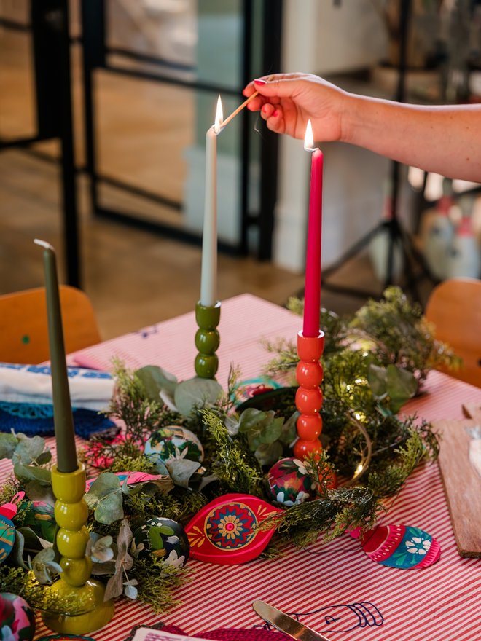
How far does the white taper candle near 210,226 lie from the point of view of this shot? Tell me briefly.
It's about 138 centimetres away.

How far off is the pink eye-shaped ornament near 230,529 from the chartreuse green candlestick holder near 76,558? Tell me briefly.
Around 24 centimetres, point to point.

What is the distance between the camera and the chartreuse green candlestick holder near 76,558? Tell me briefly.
Somewhere near 119 centimetres.

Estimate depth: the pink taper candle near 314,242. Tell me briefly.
The depth is 131 centimetres.

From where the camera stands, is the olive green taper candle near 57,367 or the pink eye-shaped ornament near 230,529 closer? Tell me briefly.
The closer one is the olive green taper candle.

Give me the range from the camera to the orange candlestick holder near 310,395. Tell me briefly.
140 centimetres or so.

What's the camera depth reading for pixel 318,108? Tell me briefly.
Around 166 centimetres.

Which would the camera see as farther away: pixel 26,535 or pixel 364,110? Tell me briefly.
Pixel 364,110, I'd say.

